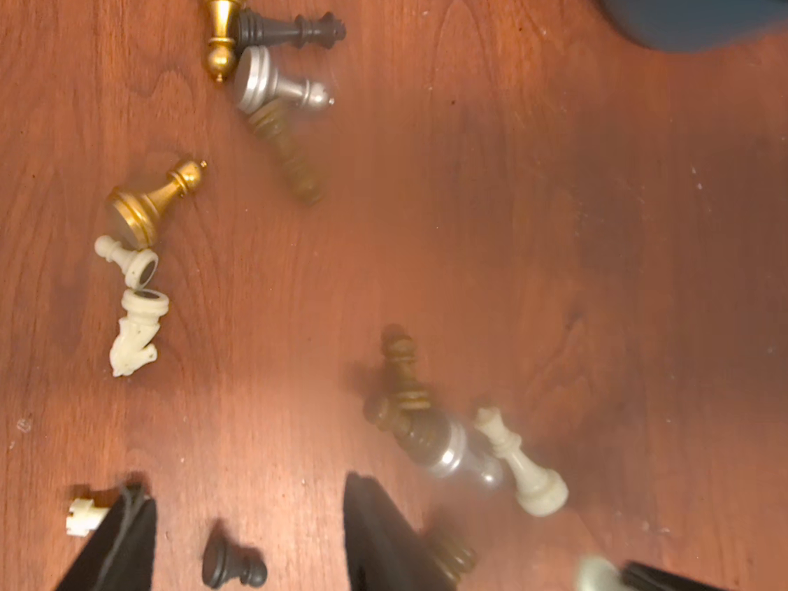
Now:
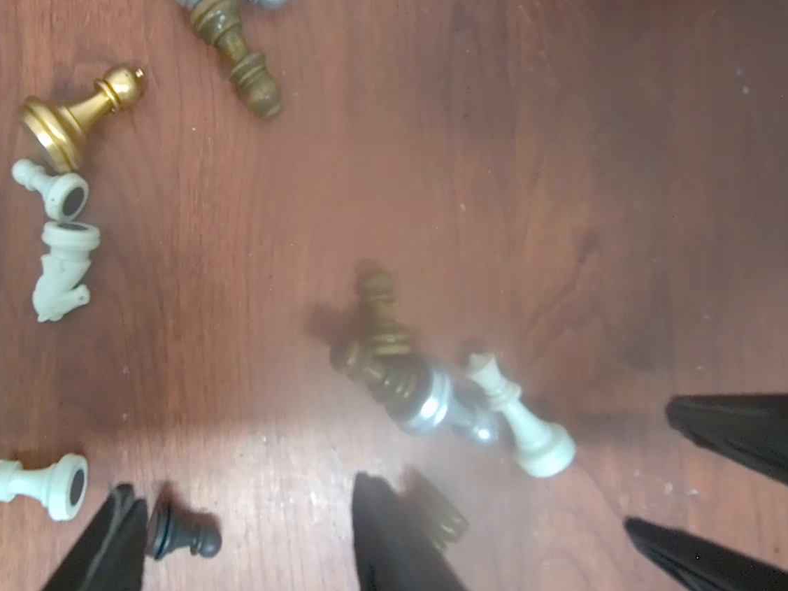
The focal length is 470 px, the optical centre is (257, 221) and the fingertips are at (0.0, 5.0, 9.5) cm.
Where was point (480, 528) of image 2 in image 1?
[488, 561]
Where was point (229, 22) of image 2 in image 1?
[282, 126]
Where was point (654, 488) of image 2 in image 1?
[633, 527]
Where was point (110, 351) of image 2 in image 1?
[172, 402]
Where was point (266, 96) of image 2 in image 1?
[310, 186]
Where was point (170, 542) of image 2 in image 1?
[226, 573]
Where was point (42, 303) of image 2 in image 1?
[118, 361]
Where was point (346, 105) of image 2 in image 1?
[373, 193]
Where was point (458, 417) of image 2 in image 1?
[470, 463]
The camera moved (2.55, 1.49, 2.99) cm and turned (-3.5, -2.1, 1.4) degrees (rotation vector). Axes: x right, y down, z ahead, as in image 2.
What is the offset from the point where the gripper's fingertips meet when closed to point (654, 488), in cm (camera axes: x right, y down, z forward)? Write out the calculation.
Match in image 1: (633, 527)
Lens distortion: small
With the camera's turn undone = (633, 527) rotated by (3.5, 2.1, -1.4) degrees = (655, 487)
Shift in x = 655 - 654 = 1 px, too small to triangulate
Depth ~ 17.9 cm
Right of the camera ~ 15.2 cm
Down from the camera ~ 9.6 cm
Offset = (right, down, depth) - fingertips = (15.2, 9.6, 17.9) - (0.0, 5.0, 9.5) = (15.2, 4.6, 8.4) cm
Between the fingers? no
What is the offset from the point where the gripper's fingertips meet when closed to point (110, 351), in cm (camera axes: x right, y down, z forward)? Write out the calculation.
Match in image 1: (172, 402)
Lens distortion: small
With the camera's turn undone = (172, 402) rotated by (3.5, 2.1, -1.4) degrees = (195, 371)
Shift in x = 195 - 110 = 85 px
Pixels from centre = 195 - 257 = -62 px
Depth = (focal length * move right - pixels from centre * move ahead) / shift = (470 * 2.55 - (-62) * 2.99) / 85 = (1198.5 - (-185.38)) / 85 = 1383.88 / 85 = 16.3 cm
Right of the camera ~ -5.1 cm
Down from the camera ~ 4.2 cm
Offset = (right, down, depth) - fingertips = (-5.1, 4.2, 16.3) - (0.0, 5.0, 9.5) = (-5.1, -0.8, 6.8) cm
Between the fingers? no
